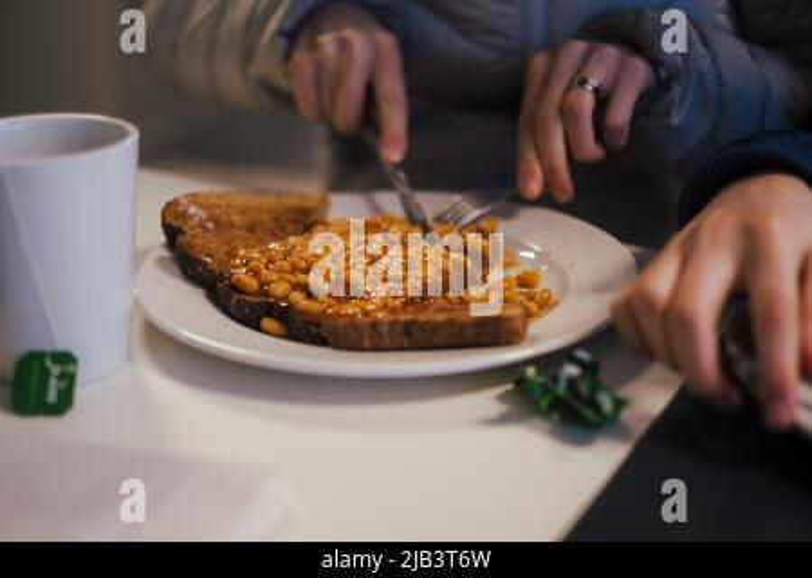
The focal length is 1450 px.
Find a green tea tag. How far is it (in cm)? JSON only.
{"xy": [44, 383], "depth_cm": 68.6}
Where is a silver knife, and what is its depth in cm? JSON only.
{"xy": [401, 186], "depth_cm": 90.7}
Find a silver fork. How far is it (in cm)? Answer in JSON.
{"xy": [473, 206], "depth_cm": 89.2}
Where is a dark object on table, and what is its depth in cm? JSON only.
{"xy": [572, 392], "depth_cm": 67.7}
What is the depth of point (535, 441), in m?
0.67
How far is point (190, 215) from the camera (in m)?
0.85
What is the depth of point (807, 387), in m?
0.66
